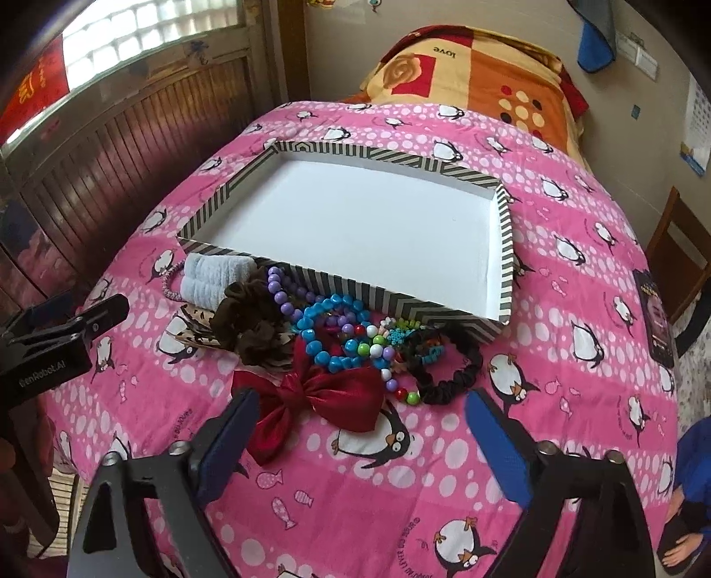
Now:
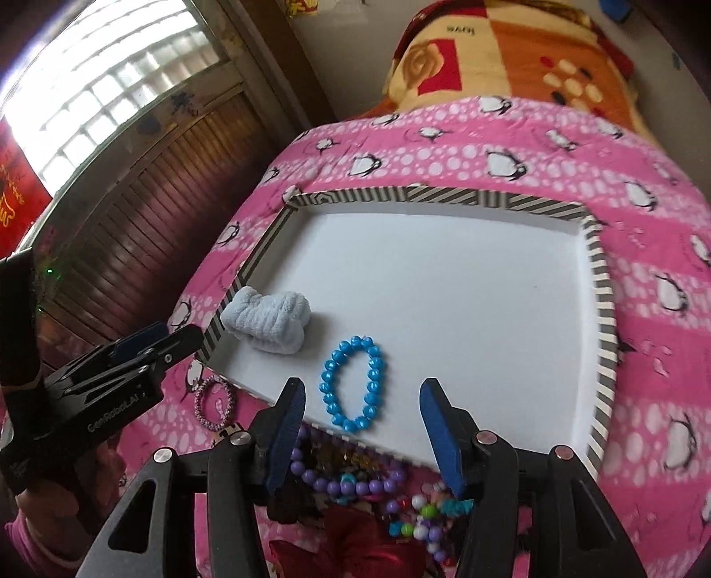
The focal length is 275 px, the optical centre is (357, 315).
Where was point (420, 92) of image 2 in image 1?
[393, 92]
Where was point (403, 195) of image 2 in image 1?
[366, 153]
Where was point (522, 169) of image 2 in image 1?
[459, 157]
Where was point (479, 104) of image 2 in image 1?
[438, 109]
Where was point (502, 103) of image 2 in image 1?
[457, 112]
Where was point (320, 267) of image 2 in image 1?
[293, 191]
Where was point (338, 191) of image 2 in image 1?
[317, 143]
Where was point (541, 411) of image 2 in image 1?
[459, 288]
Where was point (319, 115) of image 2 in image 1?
[297, 96]
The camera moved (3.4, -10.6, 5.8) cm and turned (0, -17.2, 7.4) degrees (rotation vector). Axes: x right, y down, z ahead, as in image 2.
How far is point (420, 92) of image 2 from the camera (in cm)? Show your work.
Match in image 1: (393, 92)
Lens distortion: too large to triangulate
Depth ≈ 36.2 cm
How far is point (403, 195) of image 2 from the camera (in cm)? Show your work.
Match in image 1: (366, 153)
Lens distortion: too large to triangulate
Depth ≈ 25.6 cm
